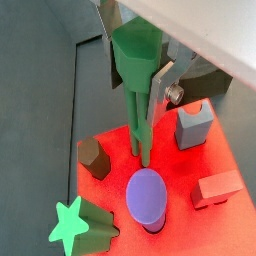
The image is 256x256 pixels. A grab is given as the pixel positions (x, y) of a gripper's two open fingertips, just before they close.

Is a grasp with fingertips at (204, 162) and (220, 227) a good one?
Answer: Yes

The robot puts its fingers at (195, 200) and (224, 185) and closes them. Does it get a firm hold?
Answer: No

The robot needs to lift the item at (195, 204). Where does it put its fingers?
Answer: [[205, 171], [219, 215]]

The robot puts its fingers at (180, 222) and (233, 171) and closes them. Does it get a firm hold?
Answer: No

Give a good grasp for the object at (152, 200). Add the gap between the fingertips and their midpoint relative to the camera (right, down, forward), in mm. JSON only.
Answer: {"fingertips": [[122, 219], [174, 186]], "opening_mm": 55, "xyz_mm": [23, 53, 149]}

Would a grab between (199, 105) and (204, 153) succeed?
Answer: Yes

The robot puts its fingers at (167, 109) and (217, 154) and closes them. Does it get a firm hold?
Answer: Yes

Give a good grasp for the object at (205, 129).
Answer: [[160, 131], [223, 128]]

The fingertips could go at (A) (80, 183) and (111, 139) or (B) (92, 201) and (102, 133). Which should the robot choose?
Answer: A

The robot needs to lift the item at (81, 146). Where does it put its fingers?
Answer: [[83, 180], [109, 144]]

